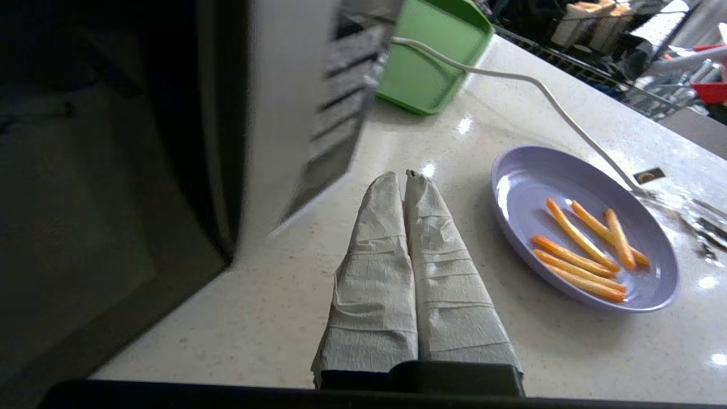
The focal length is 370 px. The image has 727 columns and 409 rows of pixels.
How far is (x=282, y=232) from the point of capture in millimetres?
270

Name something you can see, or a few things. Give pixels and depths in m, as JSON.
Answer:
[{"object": "green tray", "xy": [432, 62], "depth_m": 0.505}]

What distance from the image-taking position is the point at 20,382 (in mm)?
170

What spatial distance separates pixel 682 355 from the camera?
12.25 inches

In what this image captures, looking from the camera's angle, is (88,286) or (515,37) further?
(515,37)

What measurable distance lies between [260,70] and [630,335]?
0.36 metres

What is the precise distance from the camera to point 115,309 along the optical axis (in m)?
0.20

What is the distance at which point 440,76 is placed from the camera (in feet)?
1.60

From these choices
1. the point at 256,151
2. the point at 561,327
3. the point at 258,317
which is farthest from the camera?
the point at 561,327

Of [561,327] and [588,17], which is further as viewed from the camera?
[588,17]

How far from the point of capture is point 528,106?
1.672ft

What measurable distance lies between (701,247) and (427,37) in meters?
0.44

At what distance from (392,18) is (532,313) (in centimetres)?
24.2

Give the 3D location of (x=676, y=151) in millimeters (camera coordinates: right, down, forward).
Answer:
(484, -81, 561)

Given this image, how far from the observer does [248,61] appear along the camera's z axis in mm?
94

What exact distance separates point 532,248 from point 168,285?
296 mm

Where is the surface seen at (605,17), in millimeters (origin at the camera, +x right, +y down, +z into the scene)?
(621, -481, 934)

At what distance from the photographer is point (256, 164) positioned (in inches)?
4.98
